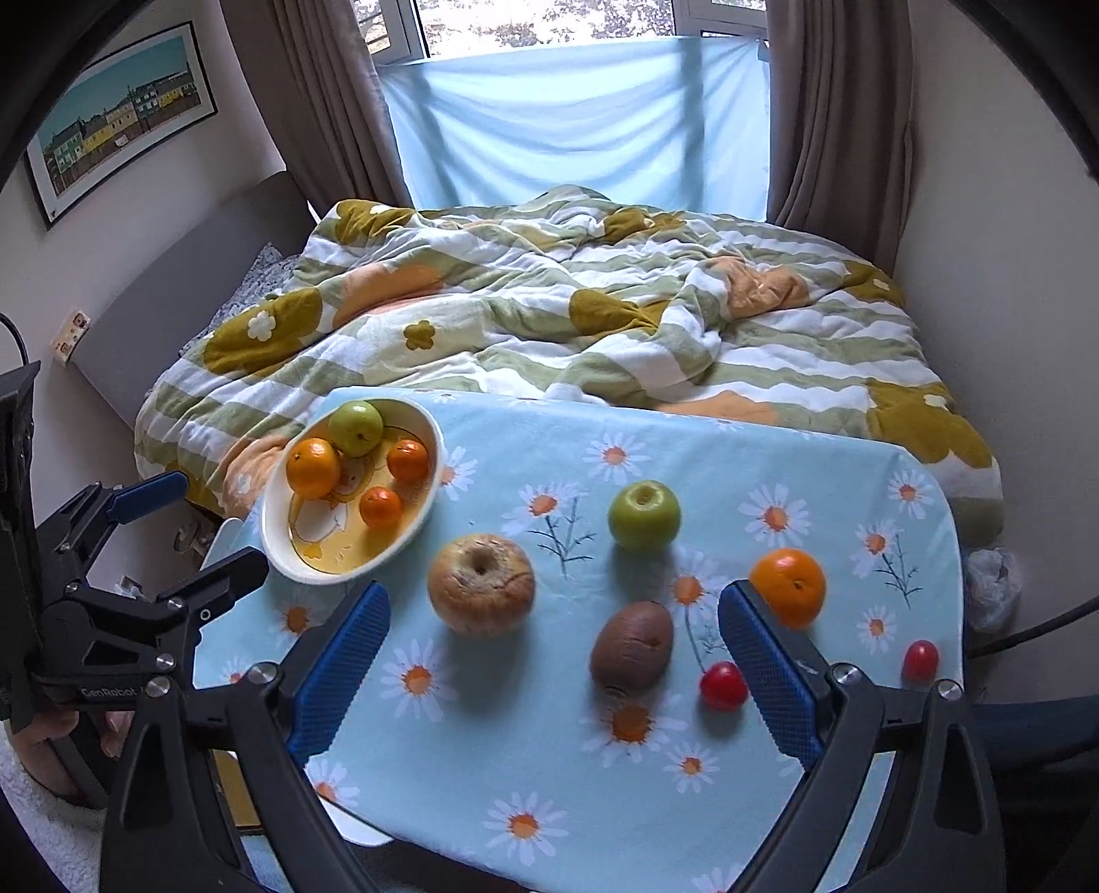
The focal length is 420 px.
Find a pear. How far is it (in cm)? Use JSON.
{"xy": [480, 584], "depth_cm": 24.7}
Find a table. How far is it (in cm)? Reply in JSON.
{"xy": [618, 755], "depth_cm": 22.5}
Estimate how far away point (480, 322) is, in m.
0.766
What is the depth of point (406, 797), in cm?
21.6
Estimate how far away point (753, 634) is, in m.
0.088
